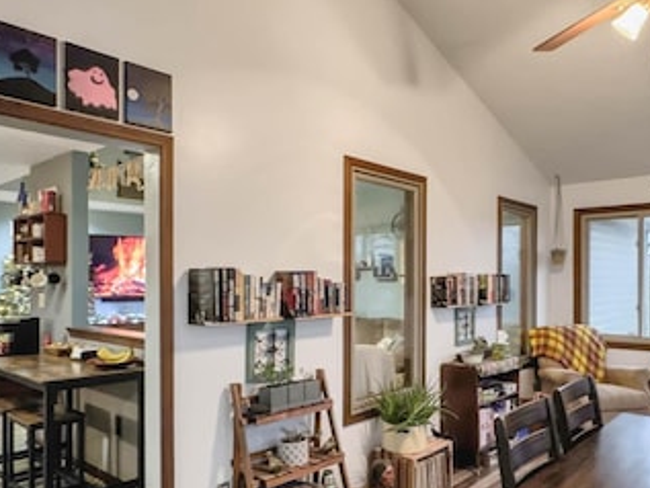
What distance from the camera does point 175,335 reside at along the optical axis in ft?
8.13

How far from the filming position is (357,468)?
10.6ft

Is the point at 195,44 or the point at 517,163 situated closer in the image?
the point at 195,44

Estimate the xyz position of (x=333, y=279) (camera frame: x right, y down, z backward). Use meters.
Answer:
(0.07, 0.22, -3.18)

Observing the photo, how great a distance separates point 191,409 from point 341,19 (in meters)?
2.36

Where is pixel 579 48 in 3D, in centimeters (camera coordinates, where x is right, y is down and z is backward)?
(177, -133, -369)

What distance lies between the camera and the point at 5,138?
171 inches

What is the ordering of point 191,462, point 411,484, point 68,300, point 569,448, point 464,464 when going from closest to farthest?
1. point 569,448
2. point 191,462
3. point 411,484
4. point 464,464
5. point 68,300

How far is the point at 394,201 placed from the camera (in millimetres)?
3823

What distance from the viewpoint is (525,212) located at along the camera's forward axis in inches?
201

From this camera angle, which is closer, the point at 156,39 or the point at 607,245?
the point at 156,39

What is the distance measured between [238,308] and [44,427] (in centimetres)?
136

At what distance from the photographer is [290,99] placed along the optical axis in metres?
3.02

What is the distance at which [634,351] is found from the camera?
485 cm

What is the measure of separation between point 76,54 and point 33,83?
0.22m

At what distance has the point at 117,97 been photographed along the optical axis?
2362 mm

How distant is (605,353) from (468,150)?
7.69 feet

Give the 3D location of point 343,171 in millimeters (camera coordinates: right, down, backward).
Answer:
(133, -418, -3294)

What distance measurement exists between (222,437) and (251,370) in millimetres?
351

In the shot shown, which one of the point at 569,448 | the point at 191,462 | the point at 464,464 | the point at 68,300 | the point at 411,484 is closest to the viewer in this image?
the point at 569,448

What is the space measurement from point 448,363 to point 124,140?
8.91ft

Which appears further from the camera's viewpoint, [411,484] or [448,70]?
[448,70]

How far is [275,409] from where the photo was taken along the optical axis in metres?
2.64
